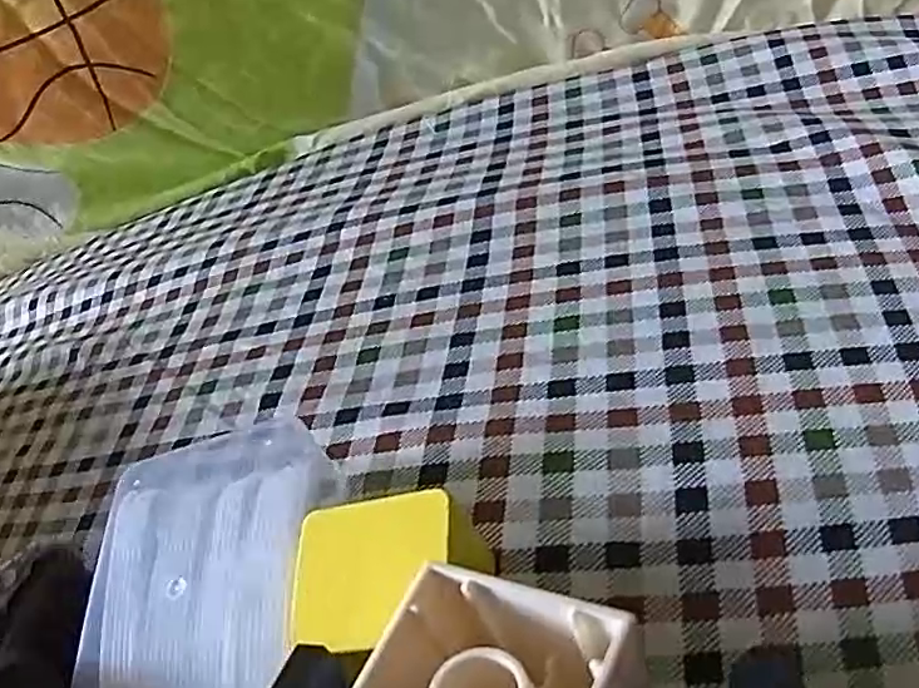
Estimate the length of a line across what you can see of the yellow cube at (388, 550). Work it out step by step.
Actual size ≈ 3.5 cm
Edge pixels: (291, 613), (459, 506)
Size in pixels = sqrt((459 - 291)^2 + (613 - 506)^2) = 199 px
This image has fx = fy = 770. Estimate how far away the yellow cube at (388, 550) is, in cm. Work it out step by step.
Depth = focal length * actual size / size in pixels = 770 * 3.5 / 199 = 13.5 cm
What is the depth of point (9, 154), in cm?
29.1
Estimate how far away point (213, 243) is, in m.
0.283
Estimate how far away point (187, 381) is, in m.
0.228
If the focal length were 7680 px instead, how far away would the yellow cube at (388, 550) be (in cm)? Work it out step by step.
Depth = focal length * actual size / size in pixels = 7680 * 3.5 / 199 = 135.1 cm
